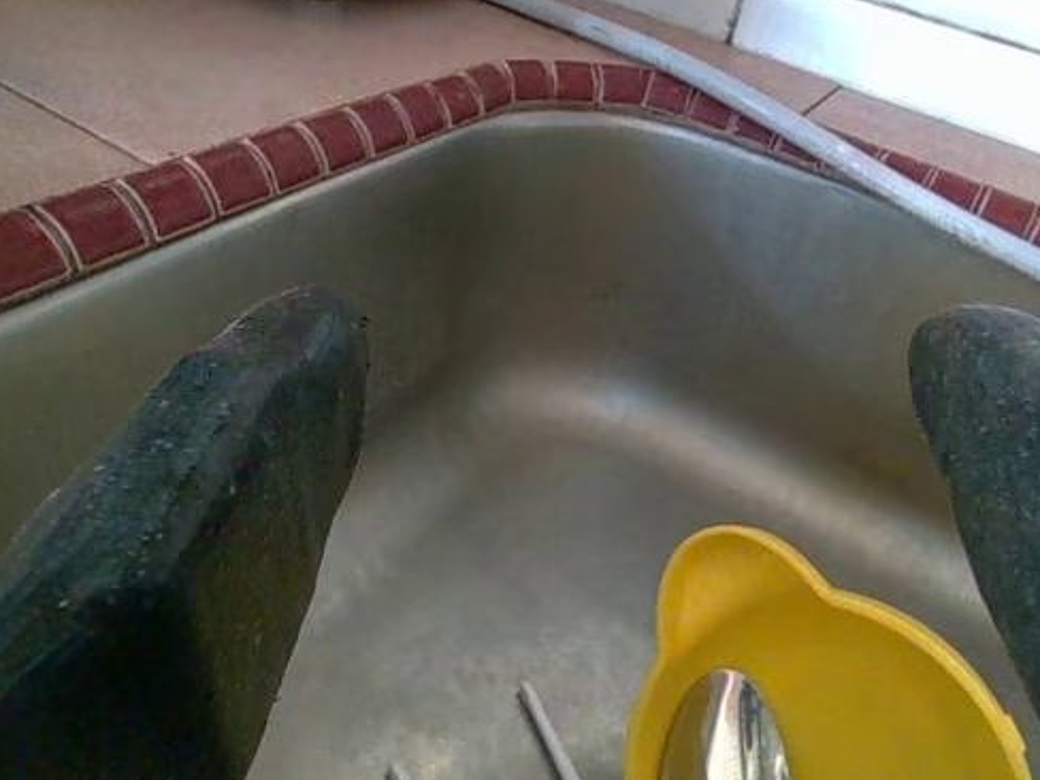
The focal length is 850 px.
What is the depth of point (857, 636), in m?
0.232
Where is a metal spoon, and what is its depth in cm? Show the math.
Location: (725, 768)
Opposite edges: (668, 748), (783, 748)
Apparent span = 783 − 668 = 115 px
Actual span ≈ 3.3 cm
Depth = focal length × actual span / apparent span = 850 × 3.3 / 115 = 24.4 cm
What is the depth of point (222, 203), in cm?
21.7
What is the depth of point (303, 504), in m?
0.077
